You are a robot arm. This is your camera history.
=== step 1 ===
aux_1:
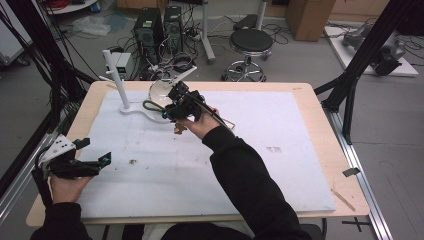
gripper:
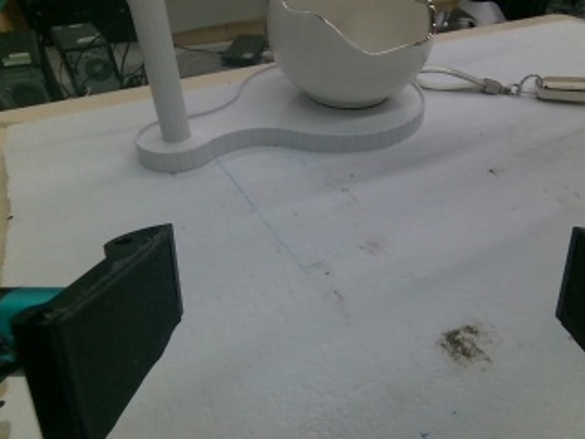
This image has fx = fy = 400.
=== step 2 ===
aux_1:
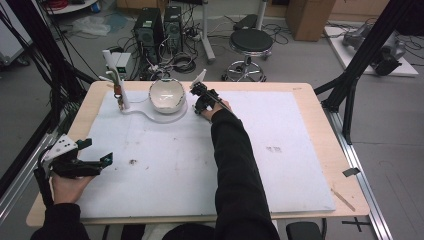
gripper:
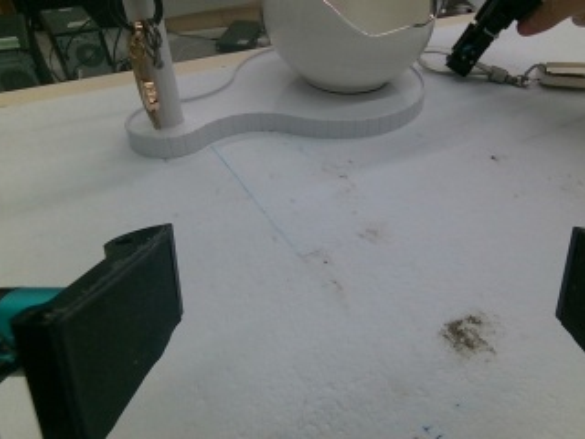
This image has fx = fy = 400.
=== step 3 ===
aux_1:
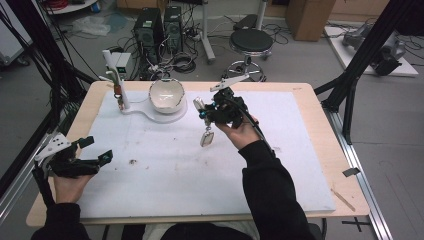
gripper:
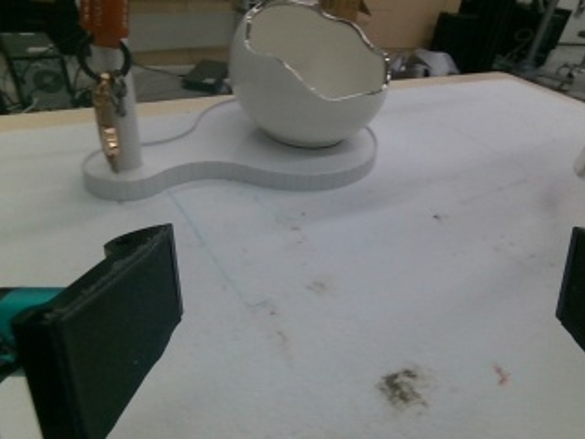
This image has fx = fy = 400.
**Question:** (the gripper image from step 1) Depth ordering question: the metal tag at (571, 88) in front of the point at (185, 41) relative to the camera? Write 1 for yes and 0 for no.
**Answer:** 1

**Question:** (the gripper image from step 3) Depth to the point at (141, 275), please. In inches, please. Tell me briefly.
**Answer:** Roughly 3.1 inches.

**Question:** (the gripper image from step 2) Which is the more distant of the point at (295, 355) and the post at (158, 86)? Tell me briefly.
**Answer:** The post at (158, 86).

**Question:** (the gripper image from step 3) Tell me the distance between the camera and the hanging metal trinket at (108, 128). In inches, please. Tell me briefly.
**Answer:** Around 10.2 inches.

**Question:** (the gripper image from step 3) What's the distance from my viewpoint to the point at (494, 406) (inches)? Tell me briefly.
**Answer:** 7.2 inches or so.

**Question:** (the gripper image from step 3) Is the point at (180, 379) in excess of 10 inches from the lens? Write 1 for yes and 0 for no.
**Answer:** 0

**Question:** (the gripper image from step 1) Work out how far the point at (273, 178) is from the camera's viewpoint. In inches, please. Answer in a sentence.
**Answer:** It's about 11.2 inches away.

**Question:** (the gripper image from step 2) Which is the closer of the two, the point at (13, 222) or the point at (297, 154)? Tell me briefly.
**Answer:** The point at (13, 222), by the look of it.

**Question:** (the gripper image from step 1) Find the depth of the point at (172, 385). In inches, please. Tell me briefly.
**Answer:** 6.8 inches.

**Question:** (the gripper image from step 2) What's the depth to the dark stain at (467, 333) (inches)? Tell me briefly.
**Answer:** Maybe 6.9 inches.

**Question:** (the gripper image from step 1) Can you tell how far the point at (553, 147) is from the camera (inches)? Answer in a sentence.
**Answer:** That's 12.2 inches.

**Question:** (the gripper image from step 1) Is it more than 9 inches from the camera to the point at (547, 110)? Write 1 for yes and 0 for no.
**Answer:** 1

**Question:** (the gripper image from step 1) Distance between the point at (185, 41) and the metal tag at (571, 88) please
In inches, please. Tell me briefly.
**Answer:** Somewhere around 96.2 inches.

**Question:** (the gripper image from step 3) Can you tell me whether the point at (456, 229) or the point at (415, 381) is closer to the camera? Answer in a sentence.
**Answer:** It looks like the point at (415, 381) is nearer.

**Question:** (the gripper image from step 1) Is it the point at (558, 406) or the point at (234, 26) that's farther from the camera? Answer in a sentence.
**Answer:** I think the point at (234, 26).

